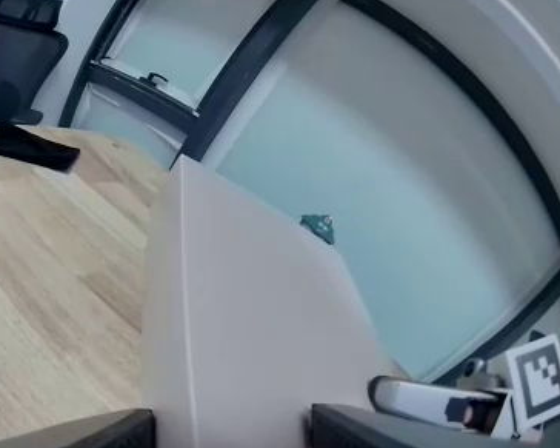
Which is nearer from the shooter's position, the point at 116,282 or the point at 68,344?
the point at 68,344

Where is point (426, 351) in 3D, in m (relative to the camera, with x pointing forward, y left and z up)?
(0.988, -0.770, -0.578)

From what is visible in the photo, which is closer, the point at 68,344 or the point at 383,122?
the point at 68,344

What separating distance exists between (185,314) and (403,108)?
1105 mm

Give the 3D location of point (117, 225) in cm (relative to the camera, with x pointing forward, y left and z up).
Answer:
(30.8, 24.7, 1.0)

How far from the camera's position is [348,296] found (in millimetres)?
217

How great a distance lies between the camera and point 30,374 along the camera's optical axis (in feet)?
0.270

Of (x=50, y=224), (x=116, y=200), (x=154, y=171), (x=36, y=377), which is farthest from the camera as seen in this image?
(x=154, y=171)

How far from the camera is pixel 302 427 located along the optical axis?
8.9 centimetres

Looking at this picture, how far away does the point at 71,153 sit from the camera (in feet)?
1.252

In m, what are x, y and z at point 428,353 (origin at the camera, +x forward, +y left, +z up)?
(0.987, -0.781, -0.587)

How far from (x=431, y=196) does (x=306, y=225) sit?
2.570 feet

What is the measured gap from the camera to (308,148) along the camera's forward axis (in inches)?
38.83

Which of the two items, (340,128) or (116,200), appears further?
(340,128)

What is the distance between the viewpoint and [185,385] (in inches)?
2.89

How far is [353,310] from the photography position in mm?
206

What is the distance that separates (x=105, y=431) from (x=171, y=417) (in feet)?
0.098

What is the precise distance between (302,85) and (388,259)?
79.3cm

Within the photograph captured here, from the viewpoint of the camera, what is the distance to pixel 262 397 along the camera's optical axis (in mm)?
87

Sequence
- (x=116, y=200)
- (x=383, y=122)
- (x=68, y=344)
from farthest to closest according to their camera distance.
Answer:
(x=383, y=122) > (x=116, y=200) > (x=68, y=344)

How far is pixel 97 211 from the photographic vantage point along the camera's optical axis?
30.1 cm

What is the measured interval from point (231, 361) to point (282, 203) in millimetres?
950

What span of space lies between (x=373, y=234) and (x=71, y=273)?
1.005 m
